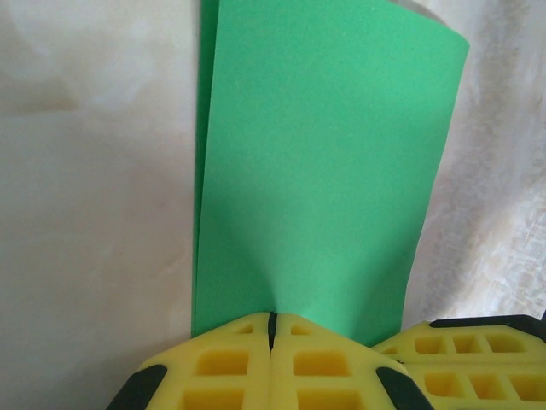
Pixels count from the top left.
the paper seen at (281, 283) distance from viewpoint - 3.2 inches
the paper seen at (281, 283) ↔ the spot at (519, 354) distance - 3.4 inches
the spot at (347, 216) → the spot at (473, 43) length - 2.6 inches
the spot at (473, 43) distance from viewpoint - 3.9 inches
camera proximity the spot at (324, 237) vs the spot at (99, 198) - the spot at (99, 198)
